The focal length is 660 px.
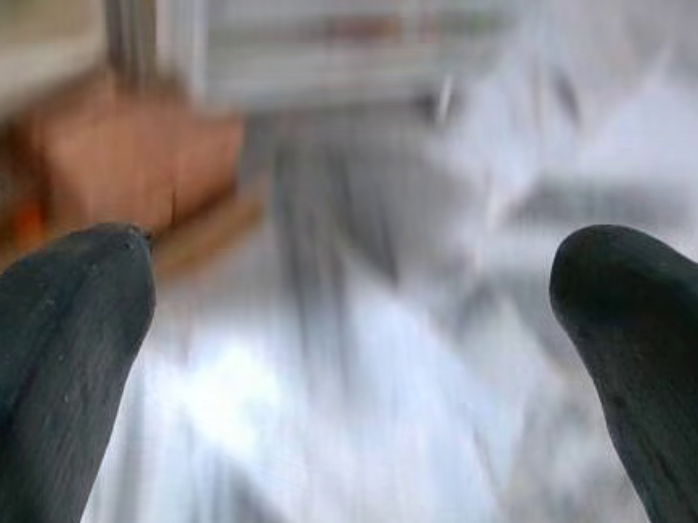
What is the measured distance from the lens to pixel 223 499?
2.366ft

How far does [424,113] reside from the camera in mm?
1072

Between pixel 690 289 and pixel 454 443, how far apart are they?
0.789m

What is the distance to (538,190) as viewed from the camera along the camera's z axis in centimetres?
105.7

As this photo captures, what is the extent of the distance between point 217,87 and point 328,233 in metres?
0.347

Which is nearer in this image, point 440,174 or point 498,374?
point 498,374

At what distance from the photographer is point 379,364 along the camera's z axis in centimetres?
84.8

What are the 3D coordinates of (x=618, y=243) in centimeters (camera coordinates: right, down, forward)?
(3.8, -0.3, 9.3)

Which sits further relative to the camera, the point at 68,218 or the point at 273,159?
the point at 273,159

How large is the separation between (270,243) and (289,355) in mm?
160

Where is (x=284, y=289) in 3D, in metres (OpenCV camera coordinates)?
(-0.087, 0.037, 0.859)

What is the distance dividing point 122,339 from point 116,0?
61.1 centimetres

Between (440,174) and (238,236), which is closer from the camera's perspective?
(238,236)

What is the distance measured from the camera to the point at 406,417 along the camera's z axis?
82.7cm

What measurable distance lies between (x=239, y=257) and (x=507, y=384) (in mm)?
396

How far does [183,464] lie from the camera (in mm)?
726

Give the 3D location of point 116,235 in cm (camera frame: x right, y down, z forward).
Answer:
(-3.2, -0.4, 8.7)

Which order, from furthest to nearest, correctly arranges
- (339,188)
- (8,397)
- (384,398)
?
1. (339,188)
2. (384,398)
3. (8,397)

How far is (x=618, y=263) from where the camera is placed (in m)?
0.090

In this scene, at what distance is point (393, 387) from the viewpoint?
839 mm

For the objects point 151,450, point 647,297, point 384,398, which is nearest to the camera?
point 647,297

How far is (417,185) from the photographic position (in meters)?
0.995

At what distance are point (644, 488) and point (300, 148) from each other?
0.912 meters
